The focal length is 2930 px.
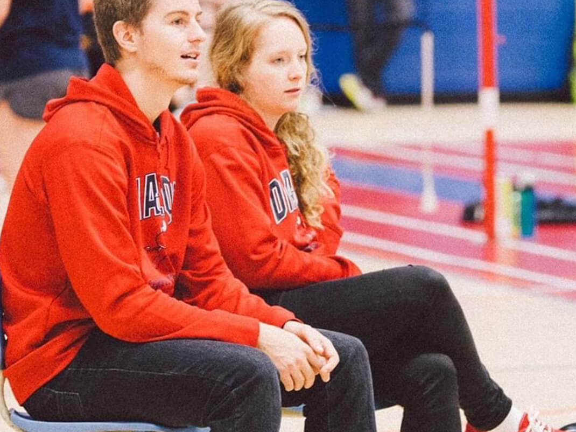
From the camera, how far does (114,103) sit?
5.85 metres

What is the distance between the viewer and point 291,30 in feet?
22.5

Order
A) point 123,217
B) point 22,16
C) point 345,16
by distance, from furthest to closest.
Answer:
point 345,16 > point 22,16 > point 123,217

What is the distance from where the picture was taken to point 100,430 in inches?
223

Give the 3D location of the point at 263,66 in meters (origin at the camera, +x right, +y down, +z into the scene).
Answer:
(-0.06, -0.35, 6.80)

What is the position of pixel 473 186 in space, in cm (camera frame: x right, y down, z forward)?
(124, -20, 1957)

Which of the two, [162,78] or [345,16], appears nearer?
[162,78]

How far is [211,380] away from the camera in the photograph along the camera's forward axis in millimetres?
5542

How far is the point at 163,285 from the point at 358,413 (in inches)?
19.4

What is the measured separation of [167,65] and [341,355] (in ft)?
2.26

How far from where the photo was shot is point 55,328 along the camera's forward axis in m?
5.86

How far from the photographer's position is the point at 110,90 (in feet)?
19.4

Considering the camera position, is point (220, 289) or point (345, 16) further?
point (345, 16)

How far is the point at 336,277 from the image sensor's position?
22.5 ft

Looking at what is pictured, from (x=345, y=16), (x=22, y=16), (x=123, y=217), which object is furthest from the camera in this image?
(x=345, y=16)

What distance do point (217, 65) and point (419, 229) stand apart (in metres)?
9.31

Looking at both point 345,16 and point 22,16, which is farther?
point 345,16

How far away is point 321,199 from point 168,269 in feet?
3.39

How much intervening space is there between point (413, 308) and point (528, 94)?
2503cm

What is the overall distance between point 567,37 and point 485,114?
16422 mm

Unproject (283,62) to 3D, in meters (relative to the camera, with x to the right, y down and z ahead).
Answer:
(-0.01, -0.36, 6.83)

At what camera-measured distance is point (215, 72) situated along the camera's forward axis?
701cm

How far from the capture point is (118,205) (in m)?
5.71
